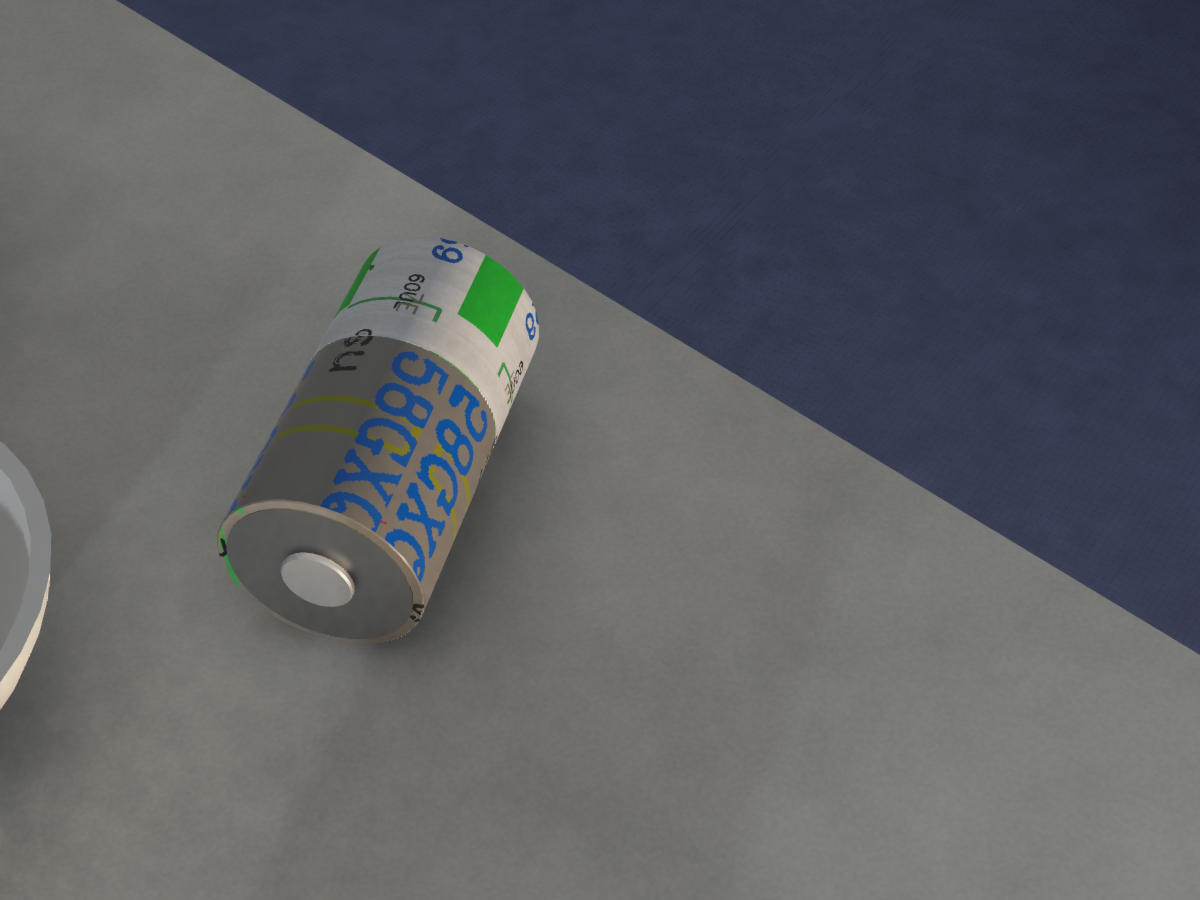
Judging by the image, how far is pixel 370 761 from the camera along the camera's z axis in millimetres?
257

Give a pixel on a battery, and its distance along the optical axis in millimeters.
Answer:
(382, 443), 258 millimeters

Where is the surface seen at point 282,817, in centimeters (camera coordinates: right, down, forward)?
(-4.6, 5.3, 25.1)

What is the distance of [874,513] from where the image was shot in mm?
287

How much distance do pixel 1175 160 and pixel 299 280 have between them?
2.307 m

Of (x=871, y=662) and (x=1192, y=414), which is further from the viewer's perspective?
(x=1192, y=414)

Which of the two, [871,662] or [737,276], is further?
[737,276]

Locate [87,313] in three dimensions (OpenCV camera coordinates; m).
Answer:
(-0.097, -0.026, 0.328)

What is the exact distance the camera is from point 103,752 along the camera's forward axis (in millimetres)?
260

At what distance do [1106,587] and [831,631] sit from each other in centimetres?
173.9

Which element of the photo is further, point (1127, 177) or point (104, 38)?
point (1127, 177)

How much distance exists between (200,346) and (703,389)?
0.307ft

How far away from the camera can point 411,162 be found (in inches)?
98.23

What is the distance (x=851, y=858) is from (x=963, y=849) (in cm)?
1.6

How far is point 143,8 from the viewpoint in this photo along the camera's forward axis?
279.8 centimetres

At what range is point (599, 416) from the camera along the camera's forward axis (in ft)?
0.999

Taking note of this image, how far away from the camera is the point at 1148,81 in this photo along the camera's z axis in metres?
2.567

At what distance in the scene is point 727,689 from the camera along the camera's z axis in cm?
26.4
